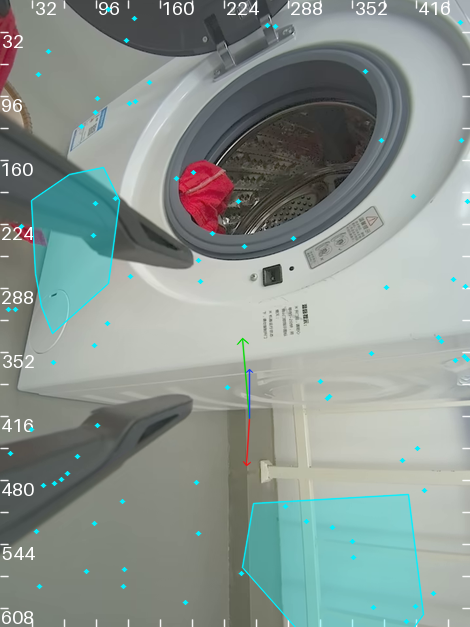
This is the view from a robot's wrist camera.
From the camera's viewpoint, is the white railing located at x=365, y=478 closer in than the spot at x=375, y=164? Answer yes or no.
no
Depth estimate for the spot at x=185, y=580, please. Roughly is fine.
about 29 inches
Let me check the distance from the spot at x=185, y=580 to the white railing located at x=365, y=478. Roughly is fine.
about 21 inches
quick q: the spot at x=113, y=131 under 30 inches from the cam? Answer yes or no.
yes
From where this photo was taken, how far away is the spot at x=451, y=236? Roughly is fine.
about 10 inches
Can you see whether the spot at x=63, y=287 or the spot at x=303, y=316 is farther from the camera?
the spot at x=63, y=287
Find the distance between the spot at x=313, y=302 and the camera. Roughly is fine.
about 11 inches
